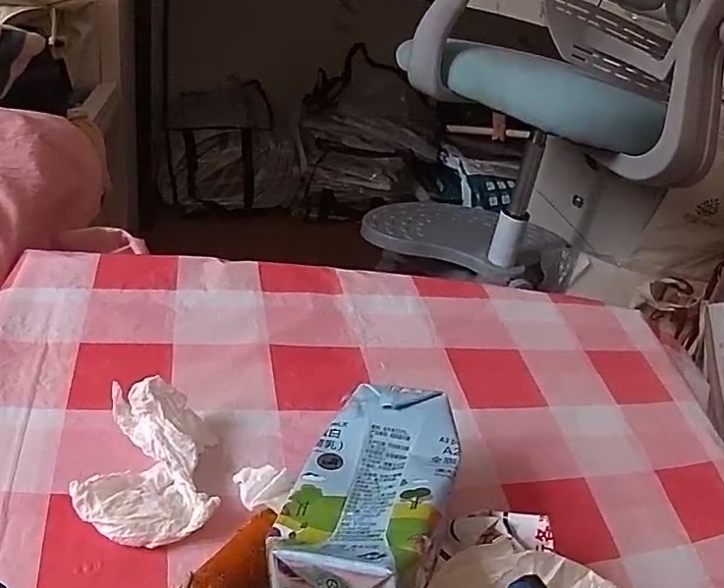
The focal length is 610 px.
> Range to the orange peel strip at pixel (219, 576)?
0.205 meters.
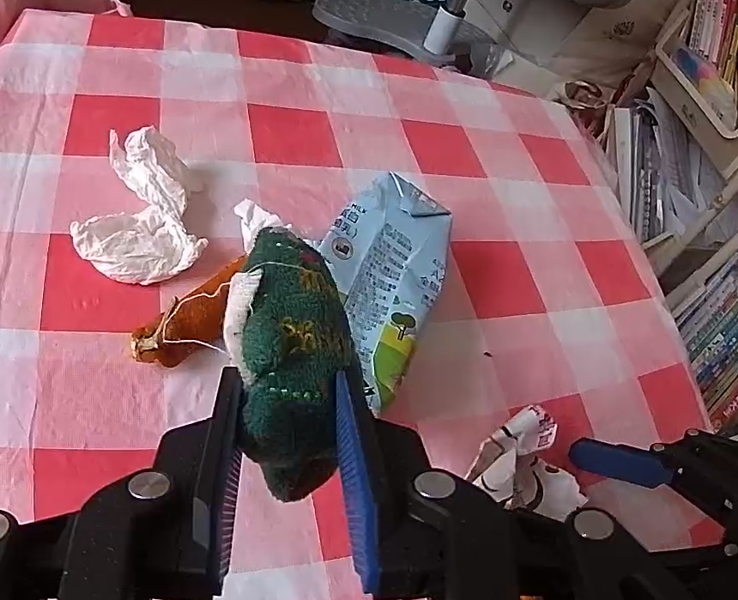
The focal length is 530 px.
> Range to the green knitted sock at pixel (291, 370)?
0.108 meters.
